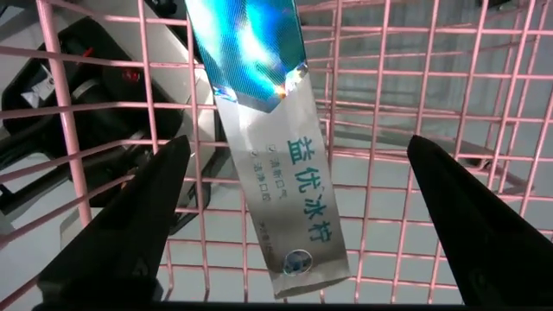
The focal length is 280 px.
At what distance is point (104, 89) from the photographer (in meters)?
0.630

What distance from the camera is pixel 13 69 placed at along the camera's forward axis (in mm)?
610

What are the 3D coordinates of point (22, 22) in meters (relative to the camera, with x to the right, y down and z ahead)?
(-0.501, -0.270, 0.574)

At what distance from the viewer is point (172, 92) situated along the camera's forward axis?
0.593 m

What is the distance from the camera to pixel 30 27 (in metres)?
0.565

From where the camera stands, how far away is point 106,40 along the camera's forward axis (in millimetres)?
587

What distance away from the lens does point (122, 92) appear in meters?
0.628

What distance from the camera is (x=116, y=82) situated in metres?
0.629

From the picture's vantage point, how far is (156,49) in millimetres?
576

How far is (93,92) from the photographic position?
2.031 feet

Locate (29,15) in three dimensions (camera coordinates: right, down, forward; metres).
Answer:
(-0.486, -0.283, 0.572)

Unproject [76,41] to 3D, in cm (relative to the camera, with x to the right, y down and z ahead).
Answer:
(-41.1, -24.0, 59.5)
